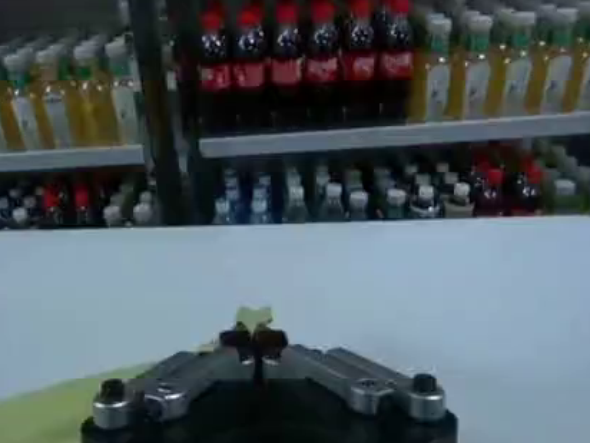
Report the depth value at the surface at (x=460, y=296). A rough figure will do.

0.39 meters

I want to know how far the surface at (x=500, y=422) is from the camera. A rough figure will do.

0.28 meters

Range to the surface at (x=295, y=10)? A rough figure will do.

0.93 meters

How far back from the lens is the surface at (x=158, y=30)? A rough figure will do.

0.80 meters

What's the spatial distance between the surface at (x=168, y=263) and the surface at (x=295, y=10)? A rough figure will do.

0.67 meters

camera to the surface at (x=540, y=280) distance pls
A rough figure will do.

0.41 meters

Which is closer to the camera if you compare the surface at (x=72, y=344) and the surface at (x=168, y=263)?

the surface at (x=72, y=344)

